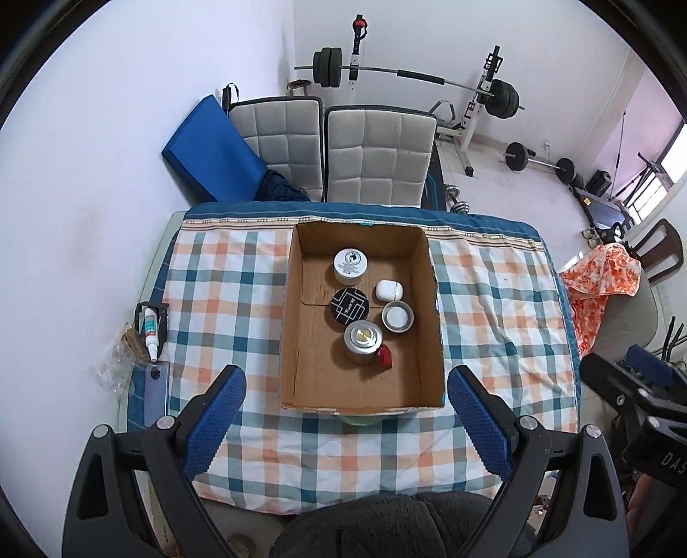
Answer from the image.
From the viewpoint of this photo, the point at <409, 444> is 41.4 cm away.
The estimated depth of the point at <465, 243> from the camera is 59.8 cm.
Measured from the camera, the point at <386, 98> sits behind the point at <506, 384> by 123.3 cm.
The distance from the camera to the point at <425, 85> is 154.1 cm.
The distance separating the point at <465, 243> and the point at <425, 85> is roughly 180.2 cm.
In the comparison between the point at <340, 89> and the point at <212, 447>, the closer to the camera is the point at <212, 447>.
